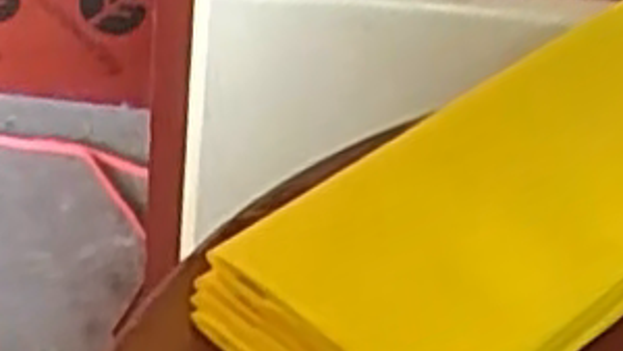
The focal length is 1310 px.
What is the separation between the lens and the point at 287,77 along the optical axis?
82.1 centimetres

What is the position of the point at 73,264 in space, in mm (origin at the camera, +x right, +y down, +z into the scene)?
(-234, 88, 1272)

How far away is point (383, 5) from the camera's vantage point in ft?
2.568

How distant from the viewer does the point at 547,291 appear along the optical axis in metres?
0.523

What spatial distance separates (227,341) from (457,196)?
0.114m

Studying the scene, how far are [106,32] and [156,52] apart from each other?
0.551m

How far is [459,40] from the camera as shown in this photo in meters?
0.784

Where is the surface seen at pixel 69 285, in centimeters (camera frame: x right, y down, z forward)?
(-23.2, 10.6, 124.0)

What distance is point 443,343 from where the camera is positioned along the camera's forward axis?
19.17 inches

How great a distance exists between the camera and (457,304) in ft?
1.652

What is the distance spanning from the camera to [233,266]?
1.677 feet

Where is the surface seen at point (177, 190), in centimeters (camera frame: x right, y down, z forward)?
(-9.2, 1.0, 89.7)

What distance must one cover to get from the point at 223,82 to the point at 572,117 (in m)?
0.286

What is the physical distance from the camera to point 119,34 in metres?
1.421

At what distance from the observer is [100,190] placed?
1.342 m
